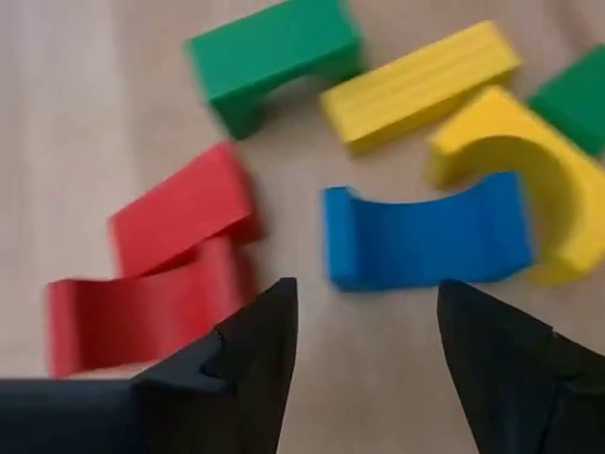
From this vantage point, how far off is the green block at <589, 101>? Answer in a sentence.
Its depth is about 0.140 m.
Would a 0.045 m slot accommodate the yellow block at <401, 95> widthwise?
Yes
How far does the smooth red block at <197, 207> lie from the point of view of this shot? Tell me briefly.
Looks like 0.141 m.
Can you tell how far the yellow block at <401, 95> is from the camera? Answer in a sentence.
That's 0.152 m.
